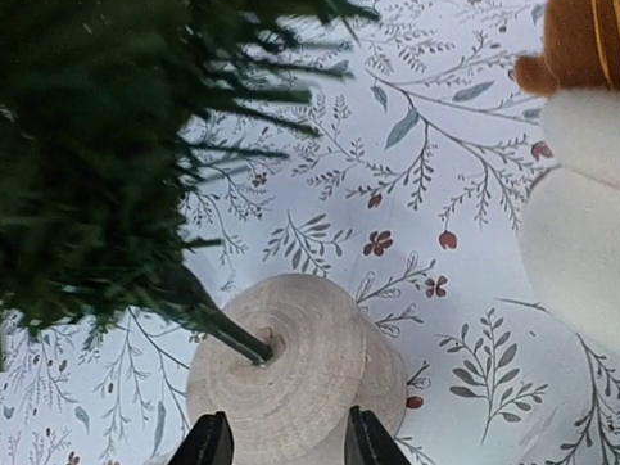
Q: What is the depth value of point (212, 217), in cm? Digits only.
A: 32.9
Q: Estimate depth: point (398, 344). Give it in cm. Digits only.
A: 19.3
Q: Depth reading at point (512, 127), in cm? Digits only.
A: 23.1
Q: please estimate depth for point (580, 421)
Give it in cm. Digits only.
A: 13.1
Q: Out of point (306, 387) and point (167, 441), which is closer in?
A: point (306, 387)
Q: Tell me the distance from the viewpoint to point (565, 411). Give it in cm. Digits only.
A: 13.7
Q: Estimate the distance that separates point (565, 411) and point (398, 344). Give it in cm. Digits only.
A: 8.1
